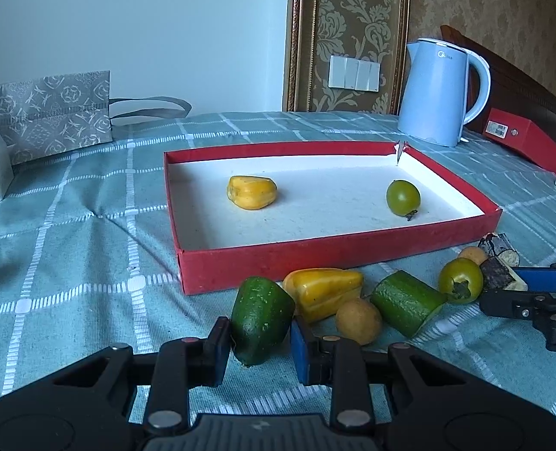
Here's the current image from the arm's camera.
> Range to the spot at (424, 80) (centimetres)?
59 centimetres.
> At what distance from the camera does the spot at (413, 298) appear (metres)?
0.17 metres.
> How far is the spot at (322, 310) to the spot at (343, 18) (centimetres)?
82 centimetres.
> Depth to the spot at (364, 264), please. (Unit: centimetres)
23 centimetres.
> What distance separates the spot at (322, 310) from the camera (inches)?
7 inches.
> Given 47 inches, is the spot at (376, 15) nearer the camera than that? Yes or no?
Yes.
